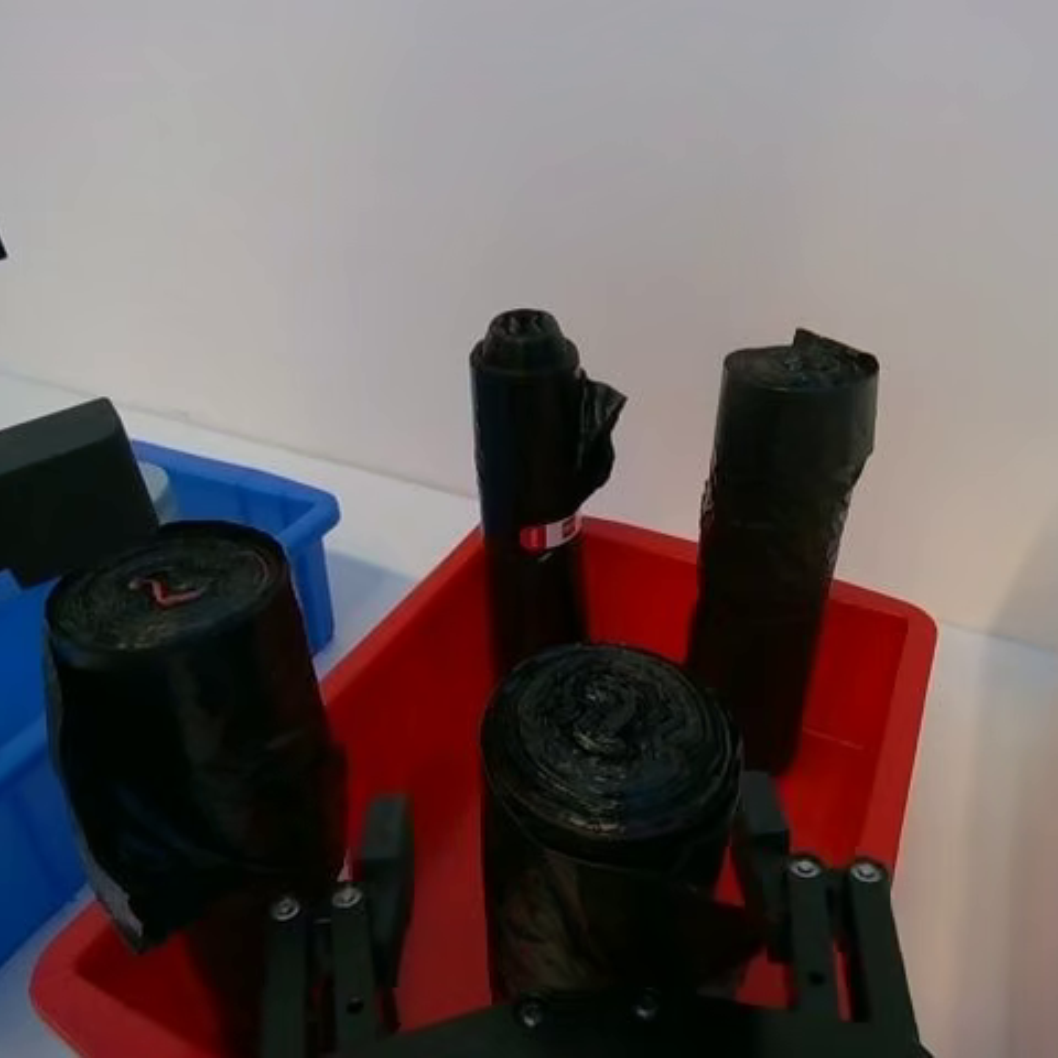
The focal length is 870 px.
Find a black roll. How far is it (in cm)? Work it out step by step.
Position in the image: (792, 446)
Edge pixels: (701, 538), (836, 559)
Size in pixels = √((836 - 701)² + (559 - 538)²) = 137 px
Real size ≈ 4.4 cm
Depth = focal length × real size / size in pixels = 870 × 4.4 / 137 = 27.9 cm
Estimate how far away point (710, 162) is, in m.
0.357
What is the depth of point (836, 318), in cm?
36.8
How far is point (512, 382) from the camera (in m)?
0.285
